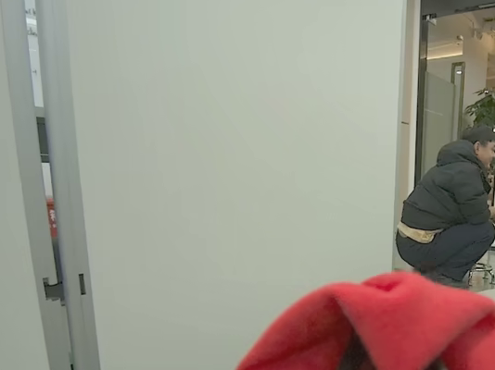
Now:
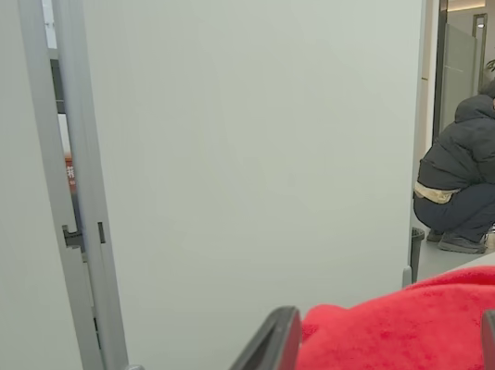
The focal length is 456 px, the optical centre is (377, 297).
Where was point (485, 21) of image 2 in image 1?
[463, 69]
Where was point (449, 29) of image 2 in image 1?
[428, 75]
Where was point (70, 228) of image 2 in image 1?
[51, 279]
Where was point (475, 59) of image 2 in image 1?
[454, 104]
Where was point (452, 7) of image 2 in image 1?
[432, 56]
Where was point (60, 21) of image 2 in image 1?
[47, 77]
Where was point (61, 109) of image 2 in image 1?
[45, 161]
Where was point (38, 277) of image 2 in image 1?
[16, 330]
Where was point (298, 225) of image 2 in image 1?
[280, 270]
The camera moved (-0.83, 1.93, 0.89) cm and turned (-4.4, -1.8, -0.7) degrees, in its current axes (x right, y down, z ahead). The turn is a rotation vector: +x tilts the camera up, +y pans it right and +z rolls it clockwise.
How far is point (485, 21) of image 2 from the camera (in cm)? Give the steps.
Same point in image 1: (463, 69)
Lens distortion: small
With the camera's turn undone = (463, 69) rotated by (4.4, 1.8, 0.7) degrees = (485, 23)
Disparity in y = 23 − 21 = 2 px, too small to triangulate
Depth by eye ≈ 404.7 cm
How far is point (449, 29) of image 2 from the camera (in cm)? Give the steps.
Same point in image 1: (428, 75)
Lens distortion: small
With the camera's turn undone = (428, 75) rotated by (4.4, 1.8, 0.7) degrees = (448, 30)
Disparity in x = 448 − 449 = -1 px, too small to triangulate
Depth by eye ≈ 389.6 cm
